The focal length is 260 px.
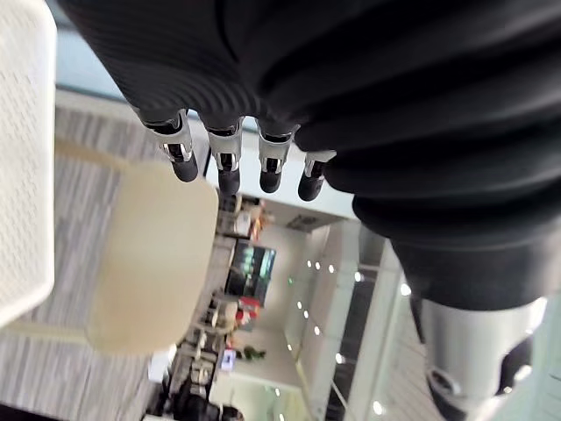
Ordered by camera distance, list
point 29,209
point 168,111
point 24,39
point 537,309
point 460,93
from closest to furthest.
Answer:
1. point 460,93
2. point 537,309
3. point 168,111
4. point 24,39
5. point 29,209

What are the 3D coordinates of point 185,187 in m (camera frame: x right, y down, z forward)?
(-0.210, -0.064, 0.541)

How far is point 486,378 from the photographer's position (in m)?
0.082

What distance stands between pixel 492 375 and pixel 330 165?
8.1cm

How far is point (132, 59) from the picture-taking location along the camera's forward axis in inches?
2.83

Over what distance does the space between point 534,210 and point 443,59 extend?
0.121 feet

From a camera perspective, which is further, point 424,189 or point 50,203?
point 50,203

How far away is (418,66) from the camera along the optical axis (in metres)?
0.049

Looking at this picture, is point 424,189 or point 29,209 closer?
point 424,189

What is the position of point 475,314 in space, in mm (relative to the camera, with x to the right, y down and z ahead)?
(50, 26, 71)

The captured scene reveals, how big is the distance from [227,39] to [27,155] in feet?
1.506

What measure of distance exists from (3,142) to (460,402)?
52.8cm

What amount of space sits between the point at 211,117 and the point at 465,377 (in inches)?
5.18

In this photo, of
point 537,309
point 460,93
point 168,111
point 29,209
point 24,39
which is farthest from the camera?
point 29,209

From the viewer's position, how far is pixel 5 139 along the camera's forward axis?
1.131 feet

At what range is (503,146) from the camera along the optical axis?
52 millimetres

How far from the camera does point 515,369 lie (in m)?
0.085

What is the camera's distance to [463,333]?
0.078 metres

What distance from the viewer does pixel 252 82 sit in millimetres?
68

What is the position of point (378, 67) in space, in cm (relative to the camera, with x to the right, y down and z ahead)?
(1.8, -3.0, 5.2)

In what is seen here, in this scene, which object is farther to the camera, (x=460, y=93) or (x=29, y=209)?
(x=29, y=209)

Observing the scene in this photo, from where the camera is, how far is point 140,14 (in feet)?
0.193
